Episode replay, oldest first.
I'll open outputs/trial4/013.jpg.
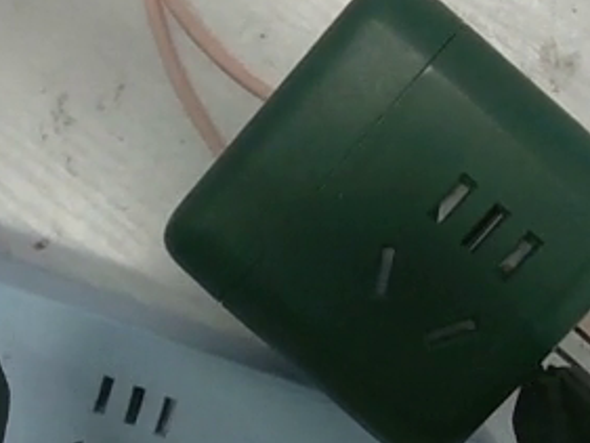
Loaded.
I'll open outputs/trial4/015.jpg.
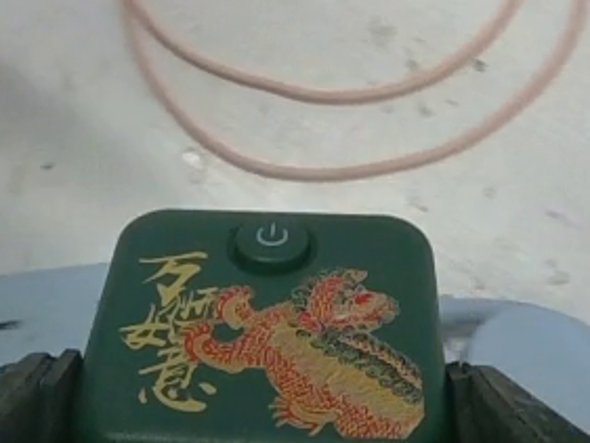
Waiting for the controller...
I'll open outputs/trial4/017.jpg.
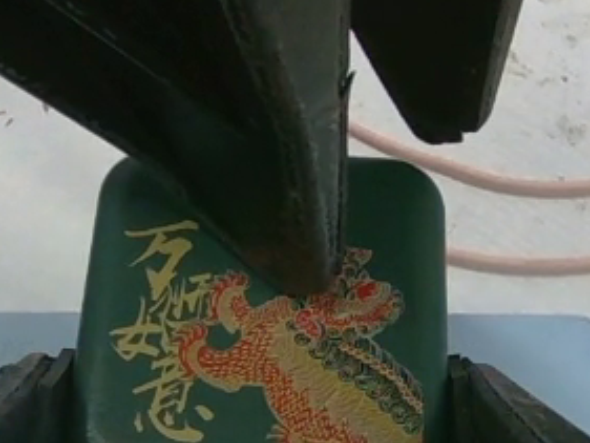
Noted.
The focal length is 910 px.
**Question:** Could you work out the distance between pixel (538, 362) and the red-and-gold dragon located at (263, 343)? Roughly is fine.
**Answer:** roughly 81 mm

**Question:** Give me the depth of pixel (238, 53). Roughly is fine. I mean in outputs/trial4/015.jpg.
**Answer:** roughly 301 mm

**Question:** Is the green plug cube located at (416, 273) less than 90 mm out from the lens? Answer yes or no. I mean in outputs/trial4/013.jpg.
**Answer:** no

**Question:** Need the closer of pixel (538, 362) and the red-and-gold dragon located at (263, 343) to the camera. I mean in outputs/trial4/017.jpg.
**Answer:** the red-and-gold dragon located at (263, 343)

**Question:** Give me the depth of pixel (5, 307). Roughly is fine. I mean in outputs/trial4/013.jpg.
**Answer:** roughly 174 mm

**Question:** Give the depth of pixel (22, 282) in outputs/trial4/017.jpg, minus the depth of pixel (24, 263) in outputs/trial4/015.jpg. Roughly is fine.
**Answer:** -47 mm

